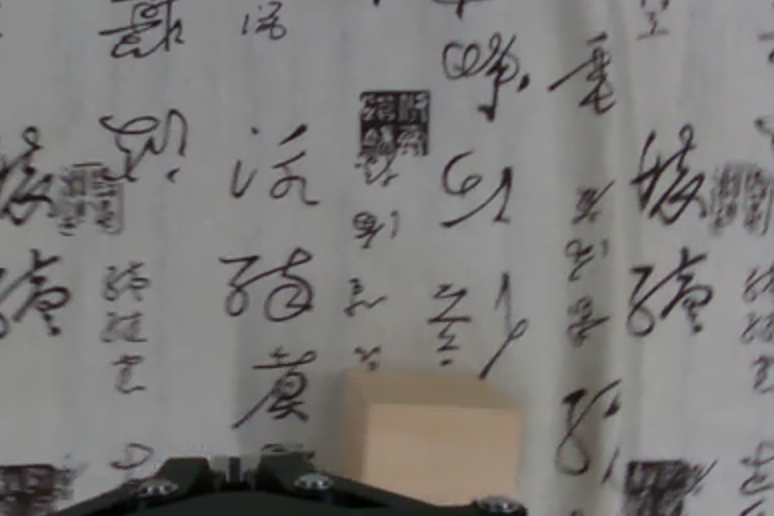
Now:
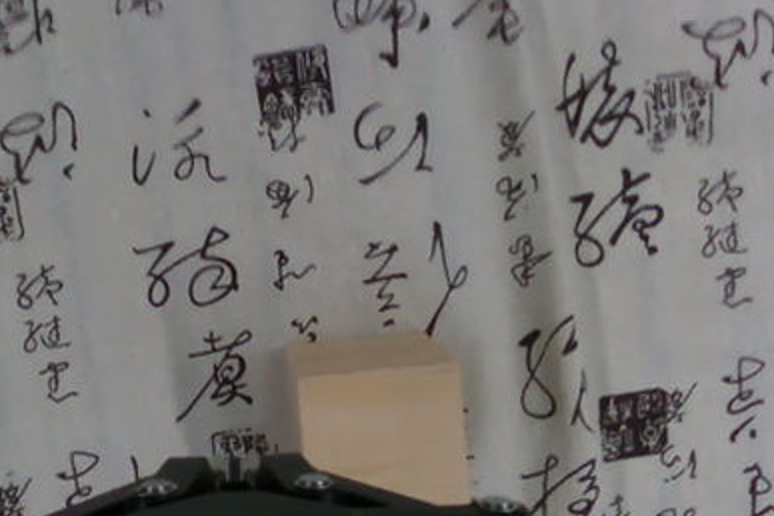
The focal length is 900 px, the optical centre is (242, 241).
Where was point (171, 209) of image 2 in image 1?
[261, 225]
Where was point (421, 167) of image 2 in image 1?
[499, 218]
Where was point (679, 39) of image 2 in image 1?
[750, 132]
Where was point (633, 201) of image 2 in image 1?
[687, 279]
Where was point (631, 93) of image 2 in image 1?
[700, 176]
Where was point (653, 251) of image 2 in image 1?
[697, 329]
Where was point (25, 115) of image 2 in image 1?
[142, 116]
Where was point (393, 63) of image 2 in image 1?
[489, 116]
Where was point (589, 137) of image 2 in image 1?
[656, 212]
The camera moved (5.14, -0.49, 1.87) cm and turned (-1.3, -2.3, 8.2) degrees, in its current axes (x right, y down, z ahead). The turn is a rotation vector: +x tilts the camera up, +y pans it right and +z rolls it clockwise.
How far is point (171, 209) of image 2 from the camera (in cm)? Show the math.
Match in image 1: (261, 225)
Lens distortion: small
Without the rotation = (261, 225) rotated by (1.3, 2.3, -8.2) degrees = (293, 199)
Shift in x = 293 - 171 = 122 px
Pixels from centre = 293 - 242 = 51 px
Depth = (focal length · move right - pixels from centre · move ahead) / shift = (900 · 5.14 - 51 · 1.87) / 122 = (4626 - 95.37) / 122 = 4530.63 / 122 = 37.1 cm
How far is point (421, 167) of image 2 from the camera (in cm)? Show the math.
Match in image 1: (499, 218)
Lens distortion: small
Without the rotation = (499, 218) rotated by (1.3, 2.3, -8.2) degrees = (531, 158)
Shift in x = 531 - 421 = 110 px
Pixels from centre = 531 - 242 = 289 px
Depth = (focal length · move right - pixels from centre · move ahead) / shift = (900 · 5.14 - 289 · 1.87) / 110 = (4626 - 540.43) / 110 = 4085.57 / 110 = 37.1 cm
